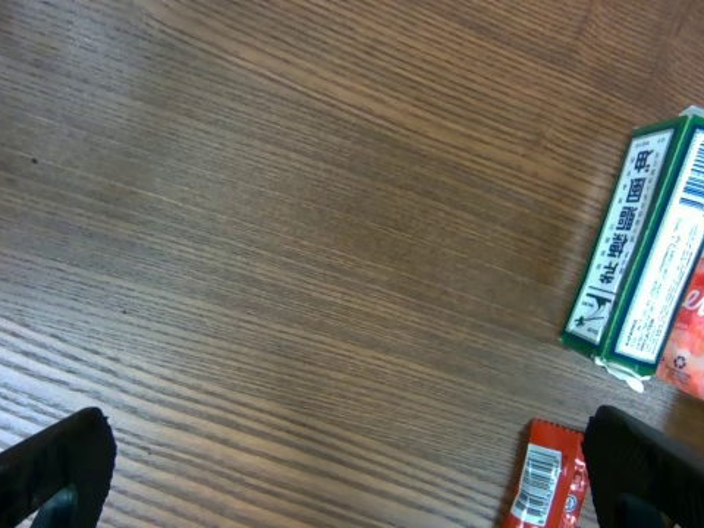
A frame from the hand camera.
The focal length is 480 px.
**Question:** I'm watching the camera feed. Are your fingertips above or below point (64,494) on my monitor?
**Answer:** The fingertips appear above point (64,494) in the image.

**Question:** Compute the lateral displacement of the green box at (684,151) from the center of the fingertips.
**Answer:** My estimate is 11.8 cm to the right.

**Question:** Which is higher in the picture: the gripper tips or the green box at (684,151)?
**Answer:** In the picture, the green box at (684,151) appears higher than the gripper tips.

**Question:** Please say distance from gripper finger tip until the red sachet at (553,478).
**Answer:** Close to 15.1 cm.

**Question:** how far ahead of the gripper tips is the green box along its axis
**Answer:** Close to 9.6 cm.

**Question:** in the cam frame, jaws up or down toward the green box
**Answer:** Needs to go up.

